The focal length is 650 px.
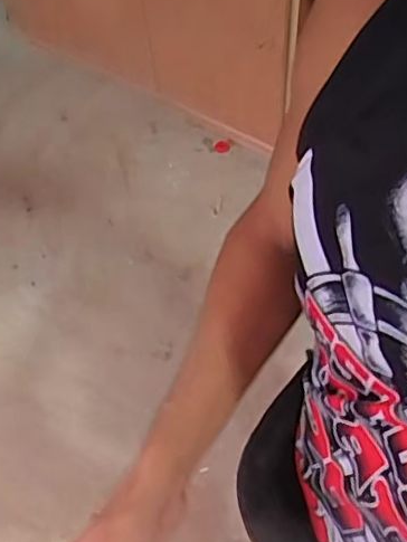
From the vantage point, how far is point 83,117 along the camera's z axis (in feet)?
6.214

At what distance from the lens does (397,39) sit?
27.4cm

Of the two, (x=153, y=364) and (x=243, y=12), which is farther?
(x=153, y=364)

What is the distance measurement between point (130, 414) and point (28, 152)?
830 mm

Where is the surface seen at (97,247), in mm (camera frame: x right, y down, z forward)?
(-271, -61, 1666)

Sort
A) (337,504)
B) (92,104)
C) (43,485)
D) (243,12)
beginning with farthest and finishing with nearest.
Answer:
(92,104) > (43,485) > (243,12) > (337,504)

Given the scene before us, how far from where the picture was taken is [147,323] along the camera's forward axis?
1625mm

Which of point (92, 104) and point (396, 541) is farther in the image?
point (92, 104)

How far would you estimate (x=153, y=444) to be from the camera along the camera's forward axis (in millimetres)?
504

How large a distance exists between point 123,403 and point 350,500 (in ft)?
3.784

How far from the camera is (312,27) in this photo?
32.6 cm

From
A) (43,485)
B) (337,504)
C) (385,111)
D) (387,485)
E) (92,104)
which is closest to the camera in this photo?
(385,111)

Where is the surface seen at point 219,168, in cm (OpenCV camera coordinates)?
(4.6, -29.5, 185.2)

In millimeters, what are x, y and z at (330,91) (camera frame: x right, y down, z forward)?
(61, -87, 311)

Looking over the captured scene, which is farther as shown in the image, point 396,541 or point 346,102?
point 396,541

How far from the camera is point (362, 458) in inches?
16.12

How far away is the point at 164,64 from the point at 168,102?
114 mm

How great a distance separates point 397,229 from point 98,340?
54.60 inches

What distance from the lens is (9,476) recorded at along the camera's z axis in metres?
1.476

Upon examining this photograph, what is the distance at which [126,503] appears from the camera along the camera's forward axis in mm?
489

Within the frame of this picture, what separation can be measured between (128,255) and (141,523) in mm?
1216

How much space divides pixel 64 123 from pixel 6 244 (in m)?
0.417

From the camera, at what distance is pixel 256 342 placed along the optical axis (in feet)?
1.739
